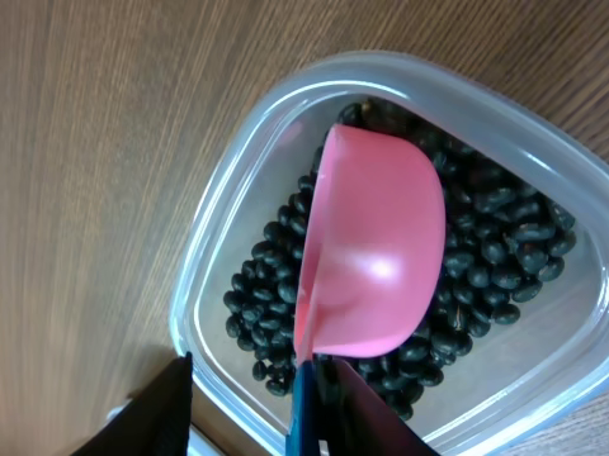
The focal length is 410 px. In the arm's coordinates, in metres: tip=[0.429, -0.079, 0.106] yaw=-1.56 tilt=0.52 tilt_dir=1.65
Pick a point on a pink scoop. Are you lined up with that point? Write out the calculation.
Pink scoop: at (374, 234)
Where the gripper would land: (321, 296)
Gap right in the image ≈ 0.010 m
Gap up in the image ≈ 0.017 m
Image right, in the arm's axes = (cos(yaw), sin(yaw)) = (cos(-1.56), sin(-1.56)) = (0.011, -1.000)
Image up, in the arm's axes = (-sin(yaw), cos(yaw)) = (1.000, 0.011)
Move = gap right · image right + gap up · image up = 0.010 · (0.011, -1.000) + 0.017 · (1.000, 0.011) = (0.017, -0.010) m
Target = tip + move = (0.429, -0.079) + (0.017, -0.010) = (0.446, -0.089) m
Length of the move = √(0.017² + (-0.010)²) = 0.01972 m
Lined up (within 0.02 m)? 0.01972 < 0.02, so yes
